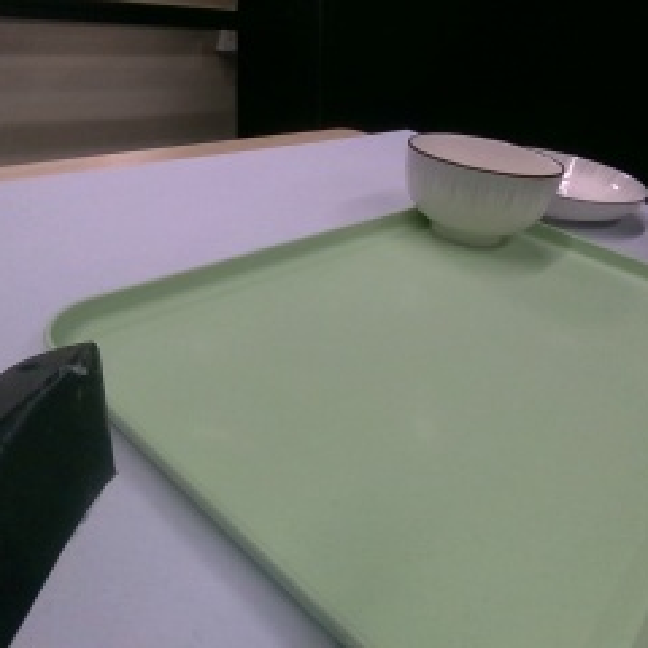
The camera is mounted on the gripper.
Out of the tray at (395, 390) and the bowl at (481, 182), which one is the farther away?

bowl

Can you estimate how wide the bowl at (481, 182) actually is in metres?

0.098

